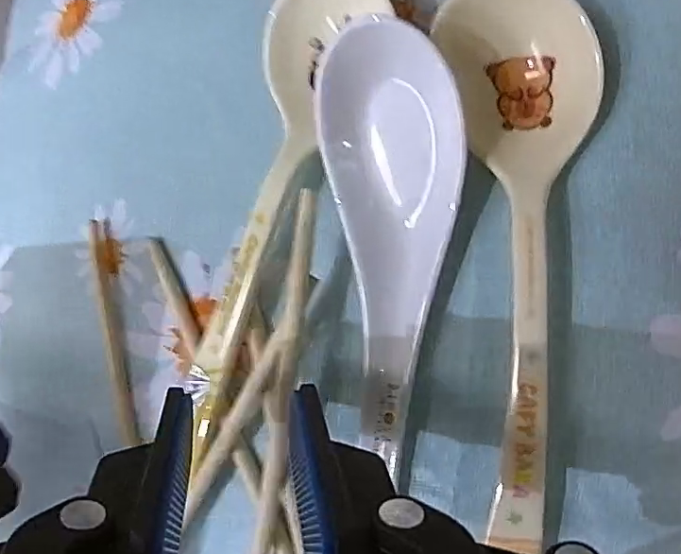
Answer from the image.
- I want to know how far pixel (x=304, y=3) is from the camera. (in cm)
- 14.8cm
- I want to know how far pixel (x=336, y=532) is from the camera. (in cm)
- 7.8cm
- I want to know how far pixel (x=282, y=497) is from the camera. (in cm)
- 15.0cm
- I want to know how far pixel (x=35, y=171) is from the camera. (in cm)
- 21.4cm
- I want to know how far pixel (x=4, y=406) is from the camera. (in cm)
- 21.0cm
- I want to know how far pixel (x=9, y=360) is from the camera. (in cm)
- 21.0cm
